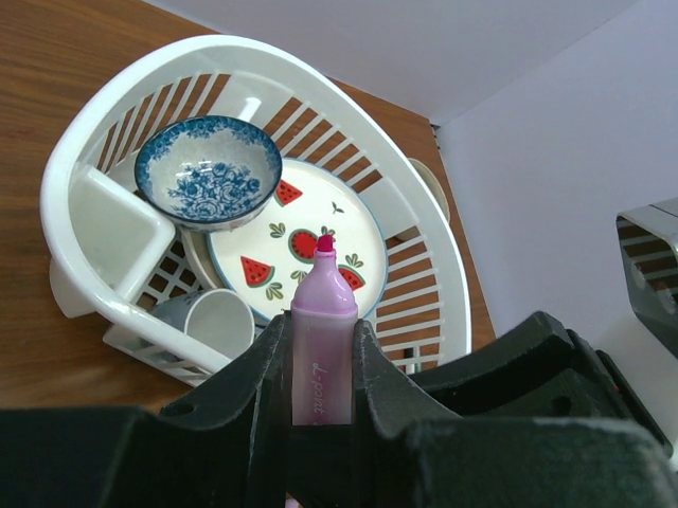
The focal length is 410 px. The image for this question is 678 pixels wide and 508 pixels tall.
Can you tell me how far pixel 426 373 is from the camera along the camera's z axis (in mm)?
169

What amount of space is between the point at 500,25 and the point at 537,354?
0.734 m

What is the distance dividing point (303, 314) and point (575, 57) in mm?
898

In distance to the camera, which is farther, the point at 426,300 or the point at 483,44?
the point at 483,44

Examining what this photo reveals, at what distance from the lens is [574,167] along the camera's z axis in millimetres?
794

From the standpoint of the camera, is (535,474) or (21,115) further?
(21,115)

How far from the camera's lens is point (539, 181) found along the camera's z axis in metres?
0.840

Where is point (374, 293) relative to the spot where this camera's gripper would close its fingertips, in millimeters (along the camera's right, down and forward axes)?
(40, 15, 306)

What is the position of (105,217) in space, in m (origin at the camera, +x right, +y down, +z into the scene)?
(-0.177, -0.029, 0.302)

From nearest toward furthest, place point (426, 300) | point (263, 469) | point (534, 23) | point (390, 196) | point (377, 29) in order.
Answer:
point (263, 469)
point (390, 196)
point (426, 300)
point (377, 29)
point (534, 23)

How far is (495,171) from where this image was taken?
90.8 centimetres

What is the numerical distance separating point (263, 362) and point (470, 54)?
811 mm

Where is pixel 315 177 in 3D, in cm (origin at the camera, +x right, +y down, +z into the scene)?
(-3.6, -9.4, 48.7)

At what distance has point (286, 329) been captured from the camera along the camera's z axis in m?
0.124

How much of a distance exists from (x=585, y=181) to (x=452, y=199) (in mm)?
256

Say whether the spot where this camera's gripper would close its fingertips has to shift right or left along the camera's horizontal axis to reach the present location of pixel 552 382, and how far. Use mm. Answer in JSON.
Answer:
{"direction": "right", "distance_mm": 74}

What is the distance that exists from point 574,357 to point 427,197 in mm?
374

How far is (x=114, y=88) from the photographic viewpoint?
10.28 inches

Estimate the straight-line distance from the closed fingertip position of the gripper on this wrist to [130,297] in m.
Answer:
0.194

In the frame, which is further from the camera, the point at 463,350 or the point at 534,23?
the point at 534,23

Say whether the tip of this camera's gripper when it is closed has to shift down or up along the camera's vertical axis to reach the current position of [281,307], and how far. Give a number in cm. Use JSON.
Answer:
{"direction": "down", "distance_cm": 2.4}

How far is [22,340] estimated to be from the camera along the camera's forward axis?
0.318 meters

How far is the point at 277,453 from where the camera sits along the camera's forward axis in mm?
99

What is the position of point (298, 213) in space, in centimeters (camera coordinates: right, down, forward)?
(-5.3, -4.9, 45.7)

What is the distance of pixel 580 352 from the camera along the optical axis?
141 millimetres

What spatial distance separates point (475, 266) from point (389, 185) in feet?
1.434

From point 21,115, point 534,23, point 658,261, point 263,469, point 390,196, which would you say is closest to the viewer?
point 263,469
